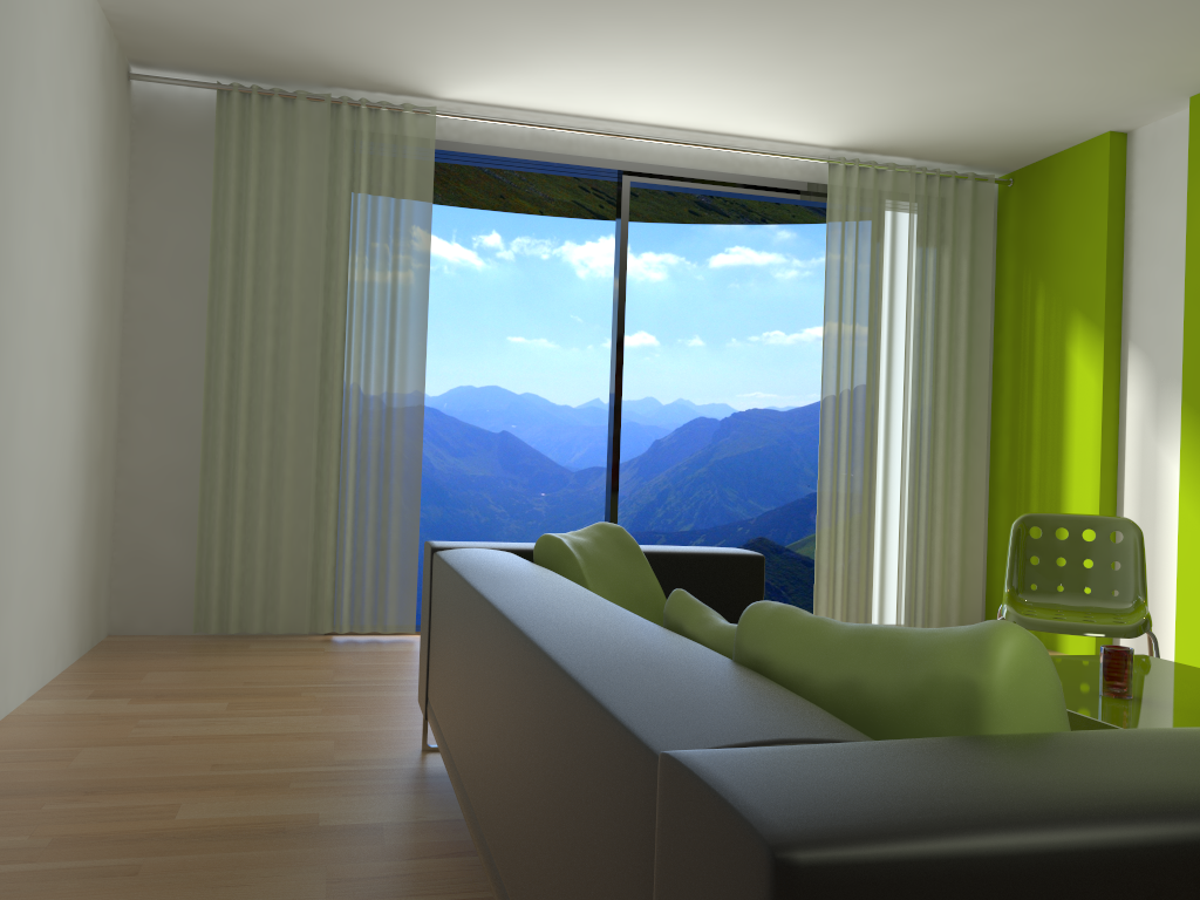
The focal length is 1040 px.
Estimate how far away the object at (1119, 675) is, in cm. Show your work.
Opposite edges: (1117, 645), (1115, 698)
Physical size: about 13.3 cm
Apparent size = sqrt((1117 - 1115)^2 + (698 - 645)^2) = 53 px
Distance from the camera = focal length * physical size / apparent size = 1040 * 13.3 / 53 = 261.0 cm
